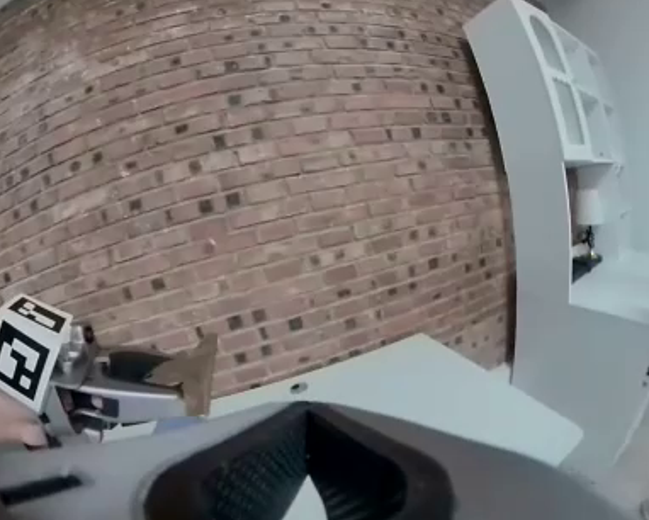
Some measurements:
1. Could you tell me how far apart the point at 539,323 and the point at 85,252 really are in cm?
approx 162.2 centimetres
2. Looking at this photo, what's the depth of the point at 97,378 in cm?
The point at 97,378 sits about 16.6 centimetres away.
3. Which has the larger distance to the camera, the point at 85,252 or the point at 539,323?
The point at 539,323 is further away.
